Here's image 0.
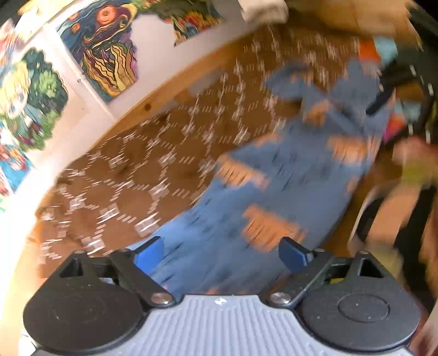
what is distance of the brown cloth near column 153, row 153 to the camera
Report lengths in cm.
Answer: approximately 42.2 centimetres
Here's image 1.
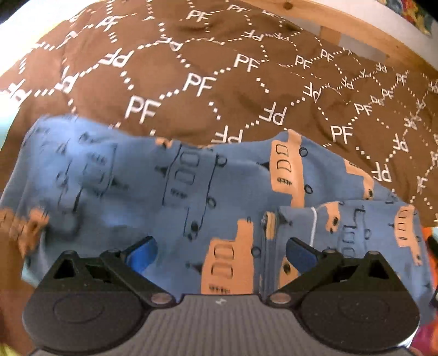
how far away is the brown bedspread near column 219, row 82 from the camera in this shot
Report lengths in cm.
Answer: approximately 21.0 centimetres
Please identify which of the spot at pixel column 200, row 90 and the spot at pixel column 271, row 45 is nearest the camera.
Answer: the spot at pixel column 200, row 90
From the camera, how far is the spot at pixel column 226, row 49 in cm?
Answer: approximately 21.8 centimetres
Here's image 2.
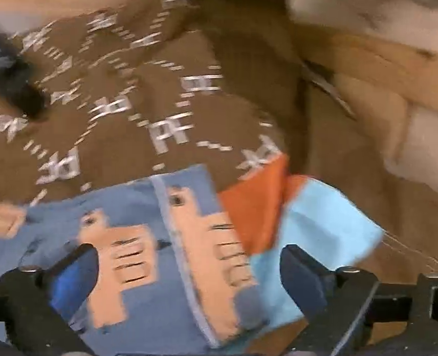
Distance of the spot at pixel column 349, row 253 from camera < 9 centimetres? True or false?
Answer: false
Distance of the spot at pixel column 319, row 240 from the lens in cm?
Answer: approximately 20.4 centimetres
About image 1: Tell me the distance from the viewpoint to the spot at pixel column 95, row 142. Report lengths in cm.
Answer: approximately 12.6 centimetres
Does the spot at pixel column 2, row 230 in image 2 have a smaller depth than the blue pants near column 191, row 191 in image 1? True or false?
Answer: false
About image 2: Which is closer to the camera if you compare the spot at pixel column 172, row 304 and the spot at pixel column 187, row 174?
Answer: the spot at pixel column 172, row 304
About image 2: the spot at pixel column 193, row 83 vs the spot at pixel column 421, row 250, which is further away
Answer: the spot at pixel column 193, row 83
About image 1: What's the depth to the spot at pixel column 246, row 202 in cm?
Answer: approximately 18.1 centimetres
